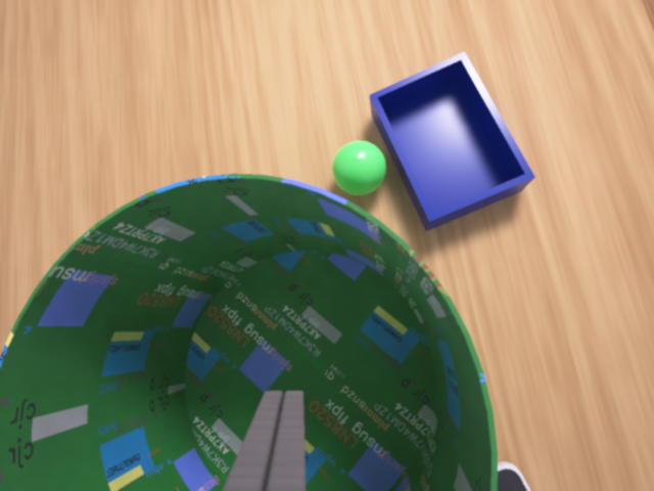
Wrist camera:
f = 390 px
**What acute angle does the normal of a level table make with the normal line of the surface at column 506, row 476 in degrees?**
approx. 0°

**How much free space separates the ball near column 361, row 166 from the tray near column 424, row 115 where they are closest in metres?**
approx. 0.008m

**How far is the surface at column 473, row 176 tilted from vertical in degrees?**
approx. 90°

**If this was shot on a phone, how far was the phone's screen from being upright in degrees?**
approx. 75°

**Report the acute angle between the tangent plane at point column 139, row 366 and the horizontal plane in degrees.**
approx. 88°

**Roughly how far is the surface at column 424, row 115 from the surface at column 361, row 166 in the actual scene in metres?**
approx. 0.080m

